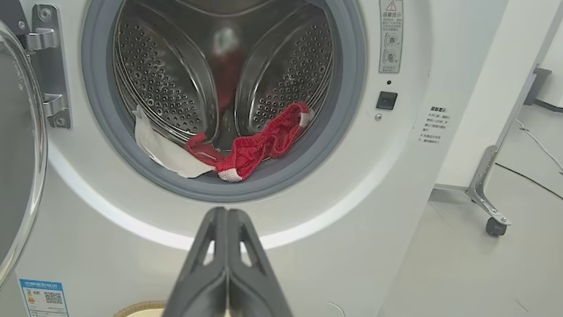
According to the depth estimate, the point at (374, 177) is 45.7 centimeters from the camera.
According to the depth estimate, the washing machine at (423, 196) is 47.0 centimeters from the camera.
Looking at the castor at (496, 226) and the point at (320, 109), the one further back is the castor at (496, 226).
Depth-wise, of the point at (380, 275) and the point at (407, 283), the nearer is the point at (380, 275).
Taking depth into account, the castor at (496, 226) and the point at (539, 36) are 51.2 centimeters apart.
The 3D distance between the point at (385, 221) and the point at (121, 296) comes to 38.9 centimeters.
